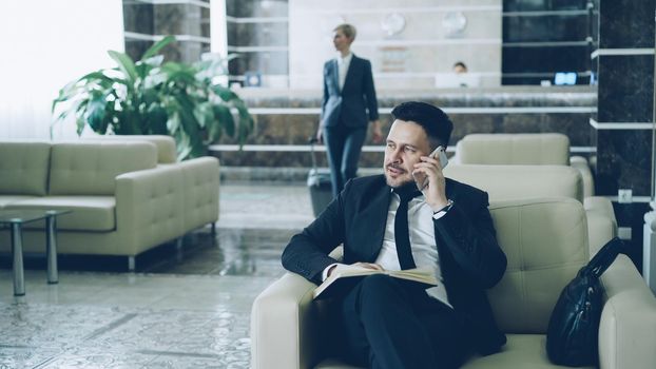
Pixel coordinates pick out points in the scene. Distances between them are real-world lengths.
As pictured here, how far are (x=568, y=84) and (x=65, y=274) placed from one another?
6.63 meters

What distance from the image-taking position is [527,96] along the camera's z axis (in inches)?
405

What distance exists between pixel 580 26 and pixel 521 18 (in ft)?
2.71

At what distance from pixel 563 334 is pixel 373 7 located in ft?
37.6

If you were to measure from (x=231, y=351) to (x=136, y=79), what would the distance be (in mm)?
4752

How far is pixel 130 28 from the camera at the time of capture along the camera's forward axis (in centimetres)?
1074

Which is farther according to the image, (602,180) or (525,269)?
(602,180)

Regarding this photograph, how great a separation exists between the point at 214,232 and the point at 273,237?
53cm

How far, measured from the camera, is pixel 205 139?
11.3m

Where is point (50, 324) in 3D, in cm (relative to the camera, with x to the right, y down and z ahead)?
(-134, 67, 455)

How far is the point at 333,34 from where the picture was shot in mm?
7602

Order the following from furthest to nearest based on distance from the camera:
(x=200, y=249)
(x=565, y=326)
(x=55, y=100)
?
(x=55, y=100)
(x=200, y=249)
(x=565, y=326)

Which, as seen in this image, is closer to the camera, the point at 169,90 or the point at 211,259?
the point at 211,259

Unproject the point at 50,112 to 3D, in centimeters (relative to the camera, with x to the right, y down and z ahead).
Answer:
(-278, -72, 945)

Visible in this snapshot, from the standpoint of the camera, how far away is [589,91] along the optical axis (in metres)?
10.1

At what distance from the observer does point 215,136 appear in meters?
8.86

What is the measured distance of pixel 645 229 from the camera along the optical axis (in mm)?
5039

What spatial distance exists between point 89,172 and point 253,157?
4867mm

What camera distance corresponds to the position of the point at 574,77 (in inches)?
417

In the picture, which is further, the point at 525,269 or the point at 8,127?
the point at 8,127

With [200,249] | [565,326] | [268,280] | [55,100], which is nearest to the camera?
[565,326]

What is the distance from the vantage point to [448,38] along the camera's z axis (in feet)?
43.7

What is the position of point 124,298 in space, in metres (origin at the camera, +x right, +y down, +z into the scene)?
(-1.10, 0.62, 5.10)
